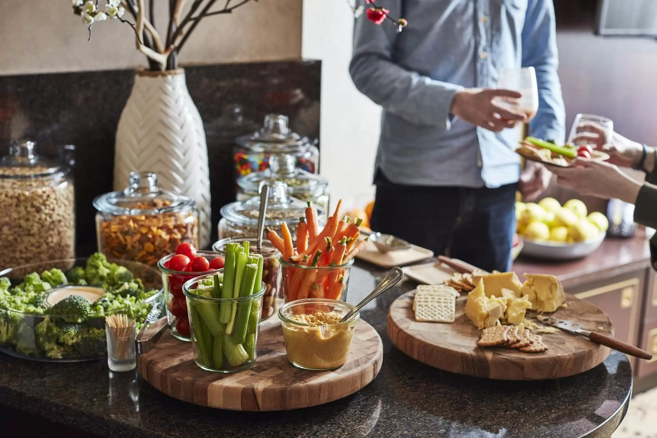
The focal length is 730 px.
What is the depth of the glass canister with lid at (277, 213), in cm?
155.3
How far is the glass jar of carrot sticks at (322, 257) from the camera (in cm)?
127.3
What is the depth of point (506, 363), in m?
1.180
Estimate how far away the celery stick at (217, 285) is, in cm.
107.7
